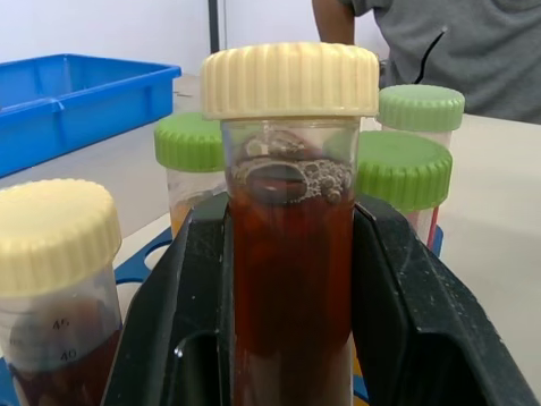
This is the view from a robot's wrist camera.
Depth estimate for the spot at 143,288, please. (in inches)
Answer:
Close to 2.7 in.
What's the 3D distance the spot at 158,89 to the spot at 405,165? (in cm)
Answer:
Close to 43.1 cm.
